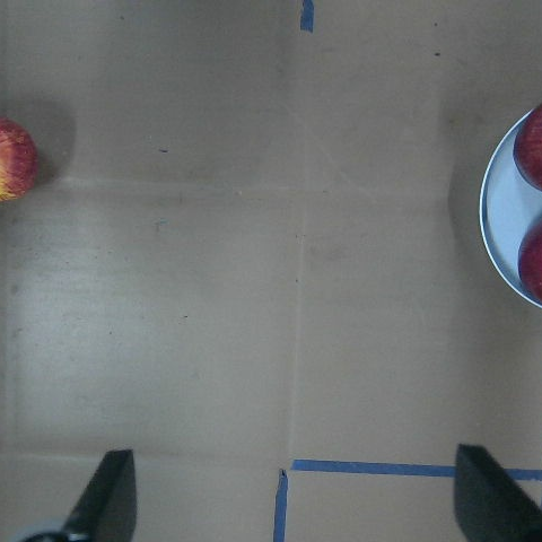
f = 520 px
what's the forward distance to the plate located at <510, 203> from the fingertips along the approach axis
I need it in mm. 286 millimeters.
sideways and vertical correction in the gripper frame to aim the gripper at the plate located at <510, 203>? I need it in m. 0.199 meters to the right, 0.086 meters up.
